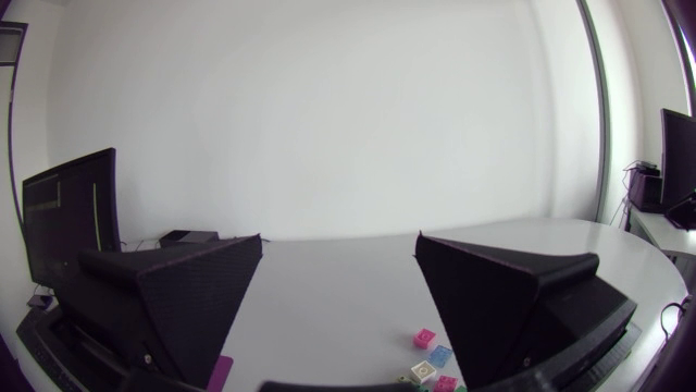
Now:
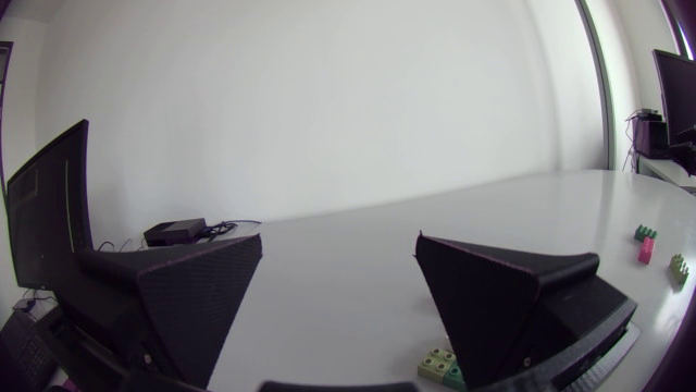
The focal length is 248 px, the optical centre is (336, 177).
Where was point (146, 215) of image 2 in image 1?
[158, 219]
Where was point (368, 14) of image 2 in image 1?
[386, 56]
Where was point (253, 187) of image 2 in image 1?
[265, 209]
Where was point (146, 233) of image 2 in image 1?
[161, 240]
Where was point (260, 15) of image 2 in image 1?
[282, 45]
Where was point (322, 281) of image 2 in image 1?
[323, 310]
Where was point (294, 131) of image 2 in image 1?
[306, 164]
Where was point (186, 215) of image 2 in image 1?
[199, 226]
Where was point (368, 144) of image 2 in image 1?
[372, 182]
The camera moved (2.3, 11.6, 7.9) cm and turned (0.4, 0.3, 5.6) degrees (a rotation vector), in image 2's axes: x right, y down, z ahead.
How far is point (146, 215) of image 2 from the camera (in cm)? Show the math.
Same point in image 1: (158, 219)
Lens distortion: too large to triangulate
Depth ≈ 82.2 cm
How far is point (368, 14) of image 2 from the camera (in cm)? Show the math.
Same point in image 1: (386, 56)
Lens distortion: too large to triangulate
Depth ≈ 68.6 cm
